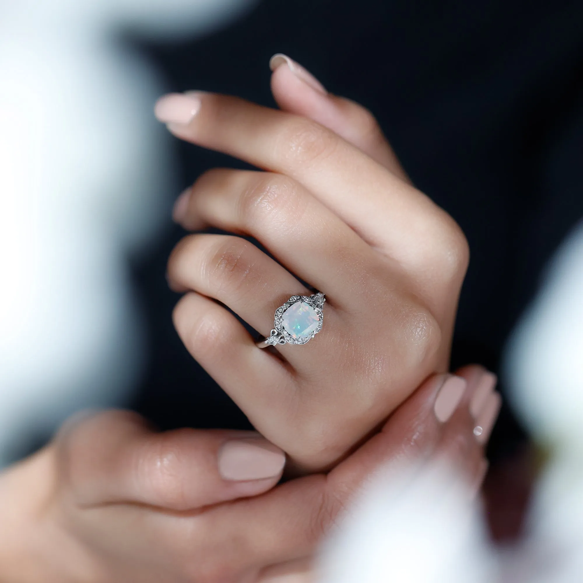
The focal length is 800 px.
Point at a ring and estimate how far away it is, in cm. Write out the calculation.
Position in the image: (296, 320)
Opposite edges: (259, 347), (324, 298)
Apparent size = √((324 − 259)² + (347 − 298)²) = 81 px
True size ≈ 1.9 cm
Distance from the camera = focal length × true size ÷ apparent size = 800 × 1.9 ÷ 81 = 18.8 cm
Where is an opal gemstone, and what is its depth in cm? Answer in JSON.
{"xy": [300, 320], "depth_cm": 18.3}
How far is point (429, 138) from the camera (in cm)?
26.4
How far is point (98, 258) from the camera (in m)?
0.258
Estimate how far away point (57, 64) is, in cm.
25.6
